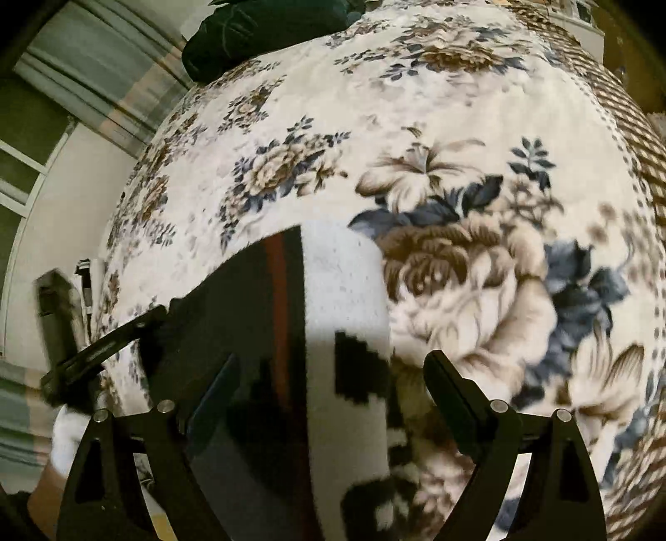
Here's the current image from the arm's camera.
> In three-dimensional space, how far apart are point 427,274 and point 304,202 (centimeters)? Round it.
17 centimeters
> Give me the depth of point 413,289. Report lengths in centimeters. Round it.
20 centimeters
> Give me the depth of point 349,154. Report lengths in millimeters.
290 millimeters
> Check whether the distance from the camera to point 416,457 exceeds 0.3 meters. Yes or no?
no
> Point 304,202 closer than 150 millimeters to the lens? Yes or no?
no
